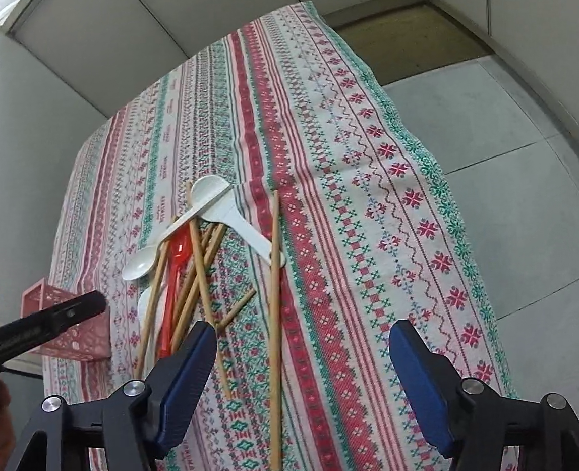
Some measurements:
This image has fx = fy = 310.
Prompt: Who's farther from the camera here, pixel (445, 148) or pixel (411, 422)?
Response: Pixel (445, 148).

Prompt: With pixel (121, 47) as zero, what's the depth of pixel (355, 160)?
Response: -508 mm.

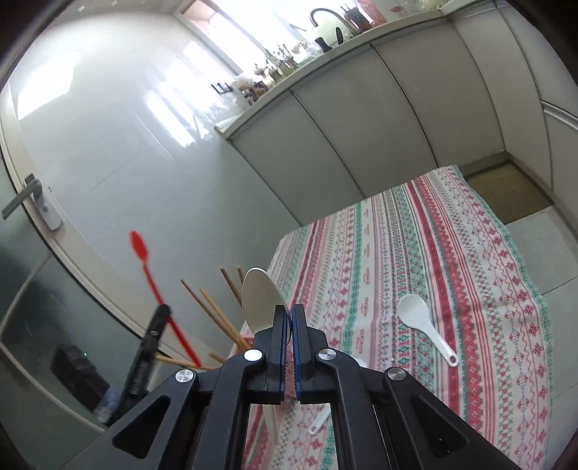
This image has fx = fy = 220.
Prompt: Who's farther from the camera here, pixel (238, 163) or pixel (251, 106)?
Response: Pixel (238, 163).

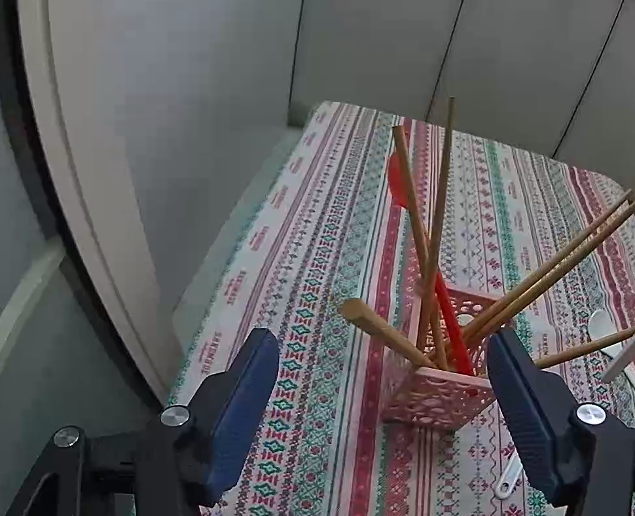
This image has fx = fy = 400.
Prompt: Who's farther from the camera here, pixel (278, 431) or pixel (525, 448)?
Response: Pixel (278, 431).

